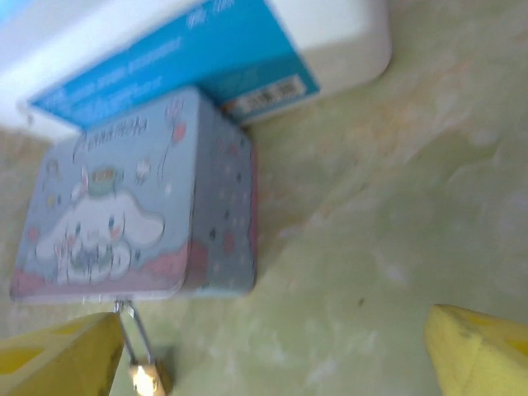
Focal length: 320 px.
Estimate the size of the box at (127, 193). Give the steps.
Physical size ≈ 18.3 cm
Opposite edges: (33, 196), (256, 191)
Size in the image = √((256 − 33)² + (196 − 191)²) = 223 px
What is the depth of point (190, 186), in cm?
18.0
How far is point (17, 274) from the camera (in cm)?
23.9
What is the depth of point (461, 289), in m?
0.168
